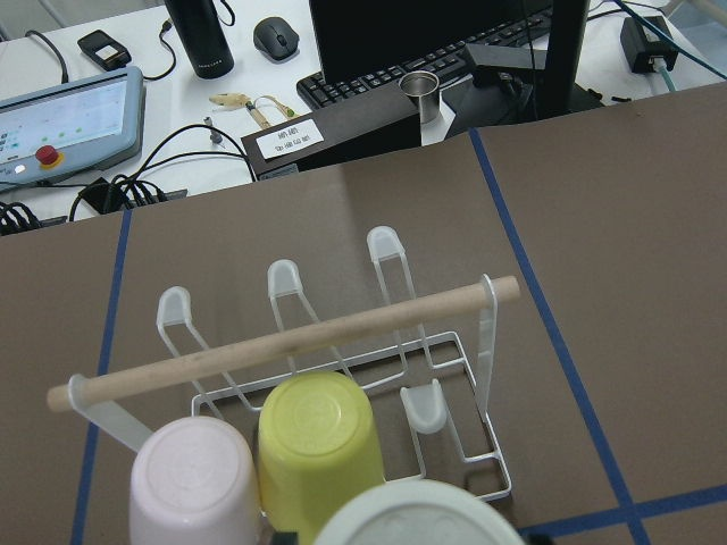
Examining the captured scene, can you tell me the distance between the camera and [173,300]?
0.320 metres

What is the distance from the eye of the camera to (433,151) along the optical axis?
585 millimetres

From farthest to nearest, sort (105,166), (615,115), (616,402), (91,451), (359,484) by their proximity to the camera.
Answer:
(105,166)
(615,115)
(91,451)
(616,402)
(359,484)

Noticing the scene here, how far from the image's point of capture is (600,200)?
516mm

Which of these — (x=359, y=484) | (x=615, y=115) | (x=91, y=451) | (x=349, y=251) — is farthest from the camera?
(x=615, y=115)

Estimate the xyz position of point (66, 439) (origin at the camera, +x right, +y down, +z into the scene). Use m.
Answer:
(-0.254, 0.144, 0.446)

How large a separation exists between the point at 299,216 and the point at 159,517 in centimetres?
35.8

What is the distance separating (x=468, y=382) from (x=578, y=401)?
0.085 metres

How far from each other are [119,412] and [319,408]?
120 millimetres

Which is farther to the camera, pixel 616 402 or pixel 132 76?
pixel 132 76

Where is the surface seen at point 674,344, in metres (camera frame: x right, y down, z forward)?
(0.250, 0.060, 0.424)

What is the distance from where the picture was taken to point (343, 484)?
25.9cm

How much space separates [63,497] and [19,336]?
181 mm

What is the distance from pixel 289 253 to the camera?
1.743 feet

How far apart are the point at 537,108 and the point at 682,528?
0.498 meters

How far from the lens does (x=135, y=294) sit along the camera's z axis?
0.526 meters

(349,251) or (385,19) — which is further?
(385,19)

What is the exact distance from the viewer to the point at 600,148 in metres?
0.555

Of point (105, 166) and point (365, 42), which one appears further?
point (105, 166)

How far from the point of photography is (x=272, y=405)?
270 millimetres

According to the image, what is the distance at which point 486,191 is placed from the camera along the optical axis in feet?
1.778

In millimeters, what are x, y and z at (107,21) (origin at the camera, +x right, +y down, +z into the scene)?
(-529, -514, 1076)

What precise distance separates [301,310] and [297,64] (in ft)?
1.857
